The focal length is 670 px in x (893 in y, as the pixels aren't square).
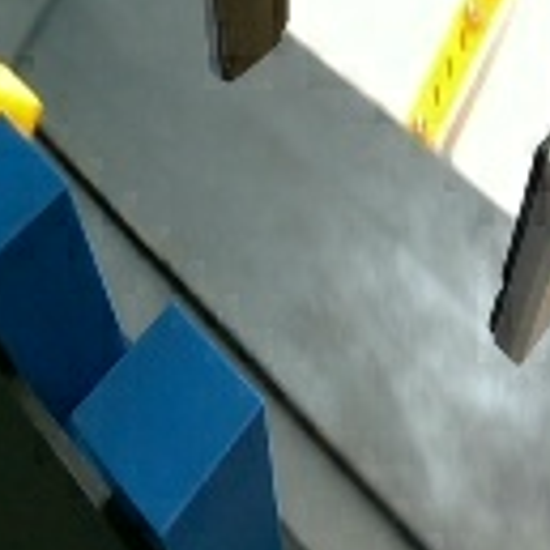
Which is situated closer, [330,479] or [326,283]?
[330,479]

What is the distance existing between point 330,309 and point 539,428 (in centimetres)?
14.1

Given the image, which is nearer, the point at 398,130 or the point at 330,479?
the point at 330,479

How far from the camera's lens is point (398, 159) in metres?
0.49

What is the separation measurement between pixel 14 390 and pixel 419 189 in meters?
0.35

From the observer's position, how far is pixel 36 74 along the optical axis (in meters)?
0.54

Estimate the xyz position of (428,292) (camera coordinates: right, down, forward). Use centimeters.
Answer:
(10.2, 0.9, 43.7)

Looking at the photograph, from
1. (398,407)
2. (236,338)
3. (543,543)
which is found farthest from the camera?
(236,338)

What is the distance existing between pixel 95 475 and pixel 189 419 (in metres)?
0.05

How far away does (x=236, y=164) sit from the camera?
0.49 metres

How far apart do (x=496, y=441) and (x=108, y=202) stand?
28.7 centimetres

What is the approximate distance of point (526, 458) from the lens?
15.06 inches

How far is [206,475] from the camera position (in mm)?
138

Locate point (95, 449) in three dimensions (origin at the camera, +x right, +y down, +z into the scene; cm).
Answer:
(-3.7, 2.7, 14.2)

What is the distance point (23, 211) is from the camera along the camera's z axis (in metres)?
0.17

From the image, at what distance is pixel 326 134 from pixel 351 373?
0.509 ft

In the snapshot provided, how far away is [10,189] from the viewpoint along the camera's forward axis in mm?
174

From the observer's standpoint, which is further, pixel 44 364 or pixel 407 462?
pixel 407 462

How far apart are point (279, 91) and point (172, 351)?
15.41 inches

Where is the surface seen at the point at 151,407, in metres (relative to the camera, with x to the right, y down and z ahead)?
(-0.026, 0.021, 0.145)

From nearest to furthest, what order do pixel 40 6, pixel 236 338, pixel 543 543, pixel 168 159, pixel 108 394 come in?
pixel 108 394
pixel 543 543
pixel 236 338
pixel 168 159
pixel 40 6

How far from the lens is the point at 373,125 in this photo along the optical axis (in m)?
0.51

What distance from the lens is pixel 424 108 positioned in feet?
1.79
